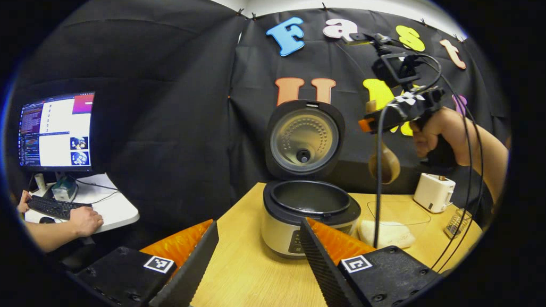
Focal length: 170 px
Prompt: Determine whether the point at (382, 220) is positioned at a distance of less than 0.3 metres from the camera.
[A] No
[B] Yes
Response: [A] No

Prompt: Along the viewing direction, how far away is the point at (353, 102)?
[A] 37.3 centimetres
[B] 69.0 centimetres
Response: [B] 69.0 centimetres

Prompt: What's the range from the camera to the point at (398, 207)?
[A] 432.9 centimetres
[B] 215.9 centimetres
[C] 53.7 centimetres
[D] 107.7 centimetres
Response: [C] 53.7 centimetres

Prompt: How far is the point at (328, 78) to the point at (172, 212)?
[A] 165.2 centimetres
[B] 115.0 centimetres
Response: [B] 115.0 centimetres

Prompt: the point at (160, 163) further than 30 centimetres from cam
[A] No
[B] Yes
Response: [B] Yes

